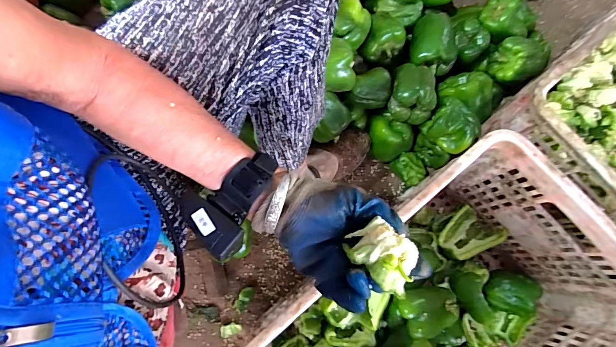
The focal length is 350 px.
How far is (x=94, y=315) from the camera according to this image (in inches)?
8.12

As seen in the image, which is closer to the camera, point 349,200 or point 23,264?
point 23,264

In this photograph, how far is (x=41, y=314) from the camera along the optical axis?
17.7 cm

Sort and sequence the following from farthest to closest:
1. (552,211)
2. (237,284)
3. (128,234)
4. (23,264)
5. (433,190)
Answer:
(237,284), (552,211), (433,190), (128,234), (23,264)

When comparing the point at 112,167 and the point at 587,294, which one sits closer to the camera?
the point at 112,167

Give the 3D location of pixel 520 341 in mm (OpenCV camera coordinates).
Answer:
(380, 301, 633)

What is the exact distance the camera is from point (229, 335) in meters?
0.68

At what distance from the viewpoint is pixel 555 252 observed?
1.871ft

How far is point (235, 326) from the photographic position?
26.79 inches

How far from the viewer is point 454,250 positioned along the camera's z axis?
652 mm

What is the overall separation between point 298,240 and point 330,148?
14.06 inches

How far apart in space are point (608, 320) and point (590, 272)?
0.264 ft

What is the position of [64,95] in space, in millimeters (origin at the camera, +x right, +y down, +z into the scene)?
(-185, -59, 269)

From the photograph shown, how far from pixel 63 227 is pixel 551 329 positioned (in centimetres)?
72.7

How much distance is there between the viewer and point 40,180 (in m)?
0.21

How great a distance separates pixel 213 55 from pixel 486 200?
53.0cm

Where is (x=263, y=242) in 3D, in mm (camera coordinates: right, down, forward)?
(-91, 142, 723)

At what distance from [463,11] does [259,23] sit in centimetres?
62.8

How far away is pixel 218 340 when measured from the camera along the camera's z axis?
0.68 meters

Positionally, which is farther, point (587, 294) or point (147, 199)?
point (587, 294)

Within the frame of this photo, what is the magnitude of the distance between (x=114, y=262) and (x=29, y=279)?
0.305ft

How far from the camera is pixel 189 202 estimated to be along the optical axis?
335mm

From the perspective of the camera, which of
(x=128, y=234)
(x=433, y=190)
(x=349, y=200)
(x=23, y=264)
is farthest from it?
(x=433, y=190)
